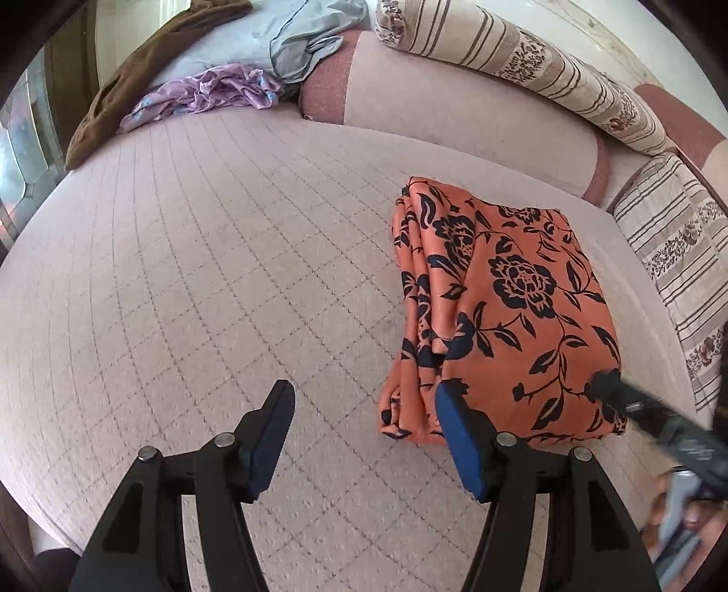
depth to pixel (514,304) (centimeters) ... 20
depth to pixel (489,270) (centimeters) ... 22
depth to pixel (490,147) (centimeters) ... 51
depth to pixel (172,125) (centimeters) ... 42
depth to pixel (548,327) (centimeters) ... 20
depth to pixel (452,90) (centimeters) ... 44
